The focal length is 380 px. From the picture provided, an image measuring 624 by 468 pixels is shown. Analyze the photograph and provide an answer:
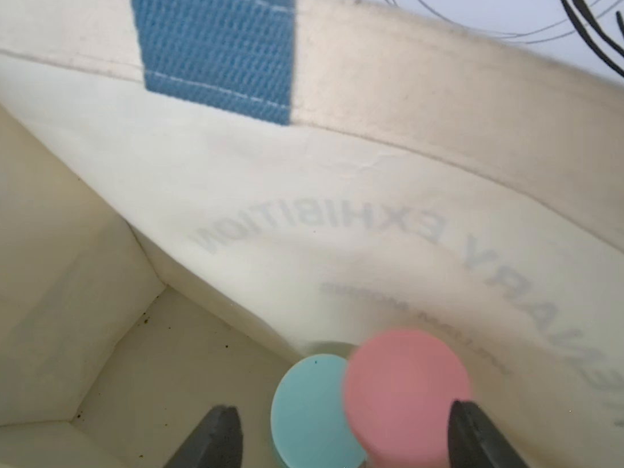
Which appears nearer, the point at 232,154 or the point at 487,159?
the point at 487,159

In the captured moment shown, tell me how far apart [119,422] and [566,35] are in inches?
14.57

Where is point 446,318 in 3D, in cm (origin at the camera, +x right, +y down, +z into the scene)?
(5.2, 2.9, 14.5)

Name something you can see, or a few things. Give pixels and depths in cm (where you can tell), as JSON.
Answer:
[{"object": "pink hourglass", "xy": [404, 391]}, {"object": "canvas bag", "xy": [399, 194], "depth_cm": 11.3}]

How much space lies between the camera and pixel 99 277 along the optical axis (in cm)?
22.3

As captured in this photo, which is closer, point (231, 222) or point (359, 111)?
point (359, 111)

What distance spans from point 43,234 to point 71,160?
0.164 feet

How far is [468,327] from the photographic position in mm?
139

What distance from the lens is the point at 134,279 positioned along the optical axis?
0.811 feet

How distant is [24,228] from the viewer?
166 mm

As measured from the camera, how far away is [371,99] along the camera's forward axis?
3.61 inches

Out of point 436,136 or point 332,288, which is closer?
point 436,136

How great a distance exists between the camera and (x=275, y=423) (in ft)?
0.531

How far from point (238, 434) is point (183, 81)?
8.5 centimetres

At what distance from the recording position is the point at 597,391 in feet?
0.368

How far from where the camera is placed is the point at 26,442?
0.209 metres

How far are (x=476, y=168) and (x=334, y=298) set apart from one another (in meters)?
0.090

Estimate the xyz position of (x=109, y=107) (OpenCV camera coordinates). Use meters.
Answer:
(-0.058, -0.035, 0.114)
